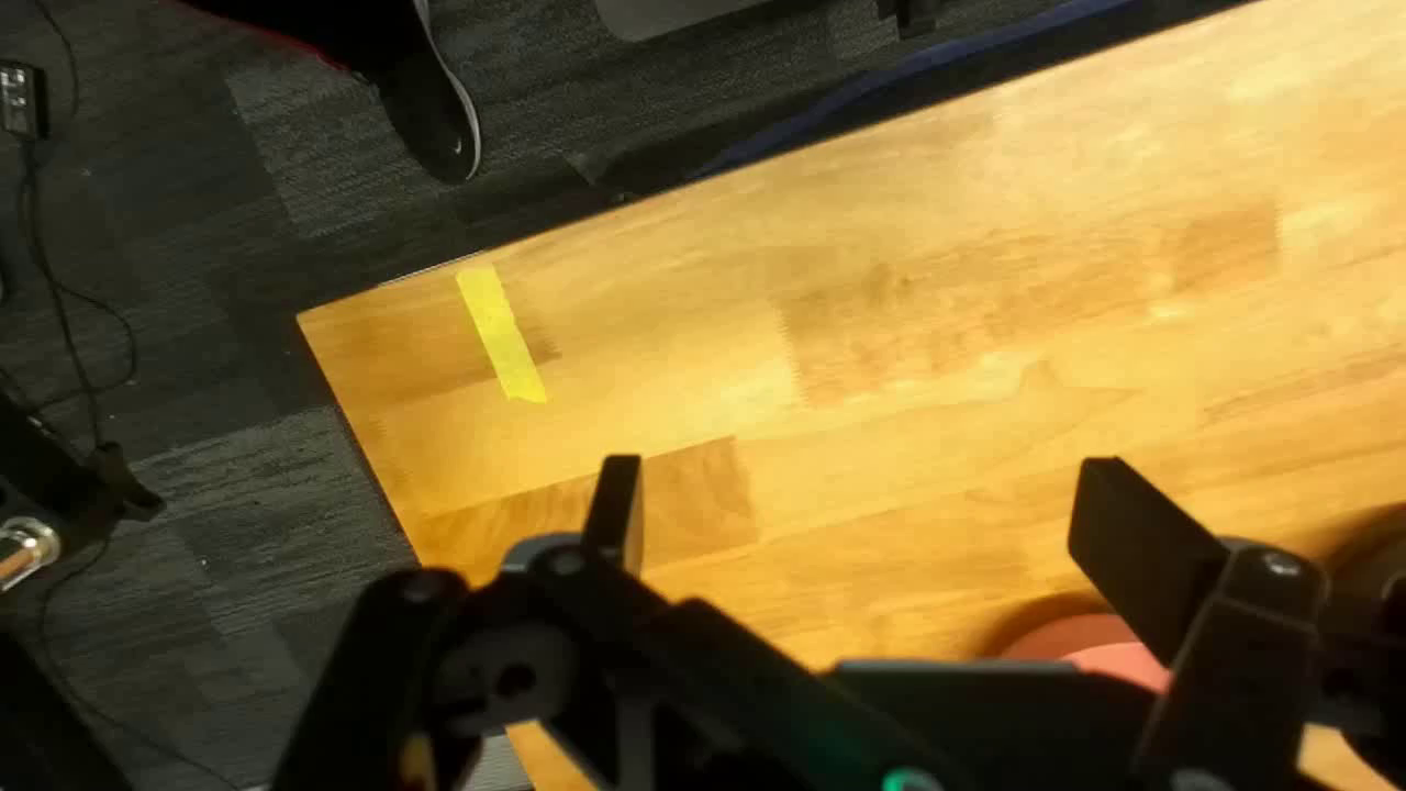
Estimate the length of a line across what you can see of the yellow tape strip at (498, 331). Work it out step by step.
Physical size ≈ 8.8 cm
Edge pixels: (472, 268), (529, 403)
Size in pixels = √((529 − 472)² + (403 − 268)²) = 147 px
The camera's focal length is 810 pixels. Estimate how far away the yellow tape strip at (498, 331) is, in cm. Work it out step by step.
Distance = focal length × physical size / size in pixels = 810 × 8.8 / 147 = 48.5 cm
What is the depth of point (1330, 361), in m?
0.46
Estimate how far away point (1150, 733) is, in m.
0.07
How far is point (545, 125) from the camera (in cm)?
124.4
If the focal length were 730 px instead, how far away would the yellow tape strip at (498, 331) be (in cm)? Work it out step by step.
Distance = focal length × physical size / size in pixels = 730 × 8.8 / 147 = 43.7 cm
